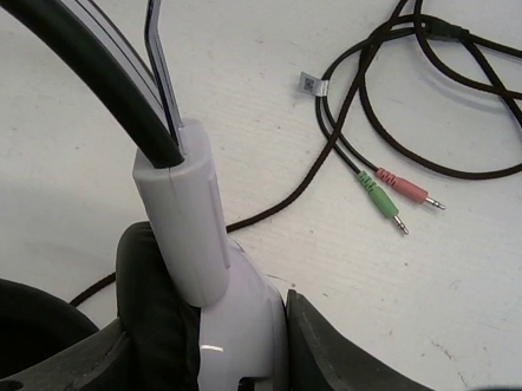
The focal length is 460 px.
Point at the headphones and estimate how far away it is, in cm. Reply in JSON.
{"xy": [201, 314], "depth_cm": 11.7}
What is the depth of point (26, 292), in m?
0.183
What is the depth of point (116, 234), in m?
0.275
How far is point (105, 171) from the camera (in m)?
0.278
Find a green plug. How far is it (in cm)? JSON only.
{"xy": [382, 202], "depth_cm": 28.6}
